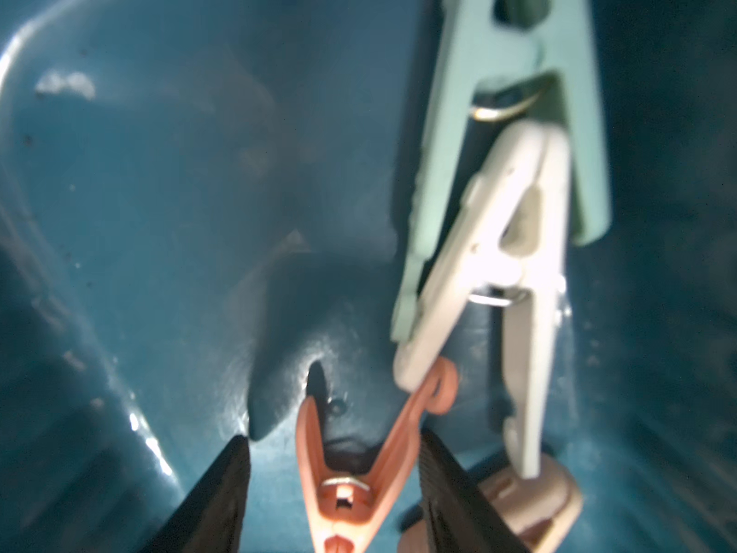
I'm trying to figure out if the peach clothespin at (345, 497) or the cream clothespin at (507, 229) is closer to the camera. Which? cream clothespin
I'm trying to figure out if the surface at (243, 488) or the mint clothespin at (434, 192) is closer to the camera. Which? mint clothespin at (434, 192)
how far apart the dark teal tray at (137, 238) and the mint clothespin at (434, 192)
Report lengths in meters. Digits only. 0.073
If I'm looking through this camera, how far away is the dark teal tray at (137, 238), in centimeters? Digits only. 7.4
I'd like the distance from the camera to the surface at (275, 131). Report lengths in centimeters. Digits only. 6.7
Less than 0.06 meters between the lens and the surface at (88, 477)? No
